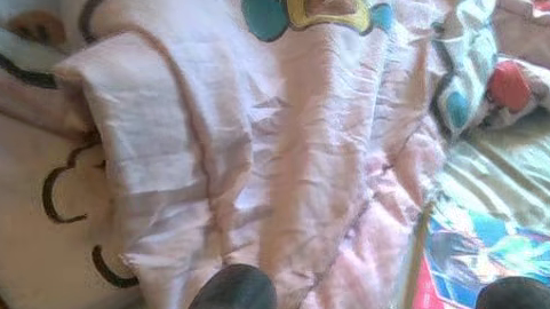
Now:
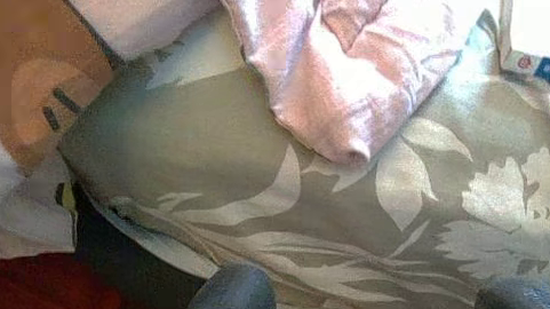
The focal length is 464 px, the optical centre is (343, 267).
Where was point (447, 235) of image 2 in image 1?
out of view
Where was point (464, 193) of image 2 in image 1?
out of view
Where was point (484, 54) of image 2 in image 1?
out of view
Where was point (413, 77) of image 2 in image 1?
out of view
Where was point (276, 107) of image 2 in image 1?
out of view
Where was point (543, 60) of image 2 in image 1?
out of view
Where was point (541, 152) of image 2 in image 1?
out of view
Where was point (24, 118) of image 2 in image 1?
out of view
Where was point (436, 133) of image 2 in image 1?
out of view
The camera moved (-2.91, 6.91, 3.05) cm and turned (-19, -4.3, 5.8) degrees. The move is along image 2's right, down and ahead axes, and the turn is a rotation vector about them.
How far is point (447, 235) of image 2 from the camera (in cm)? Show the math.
Match in image 1: out of view, so can't triangulate
Depth by eye ≈ 27.3 cm
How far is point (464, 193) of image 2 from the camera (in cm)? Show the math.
Match in image 1: out of view, so can't triangulate
Depth by eye ≈ 25.5 cm
